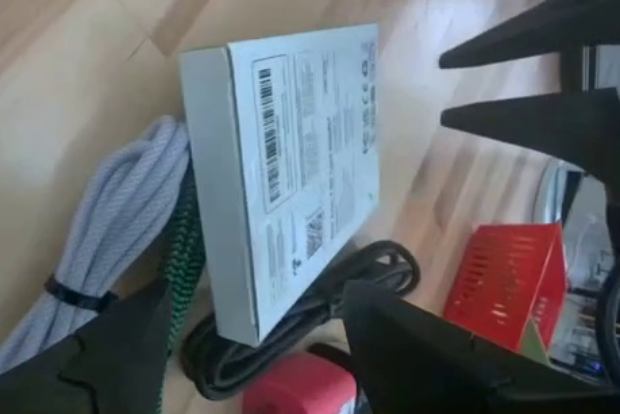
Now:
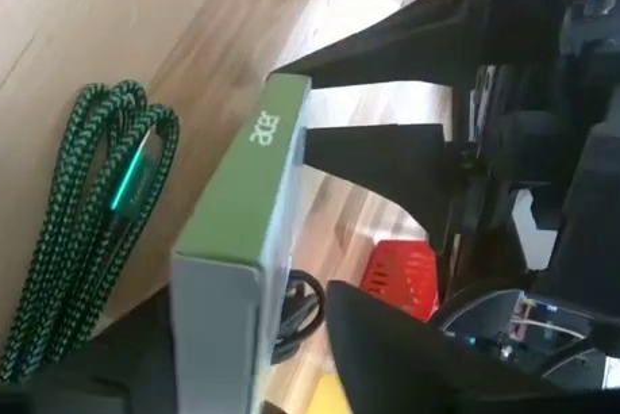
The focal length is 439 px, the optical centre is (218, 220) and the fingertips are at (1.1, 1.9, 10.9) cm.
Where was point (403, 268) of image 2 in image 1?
[506, 255]
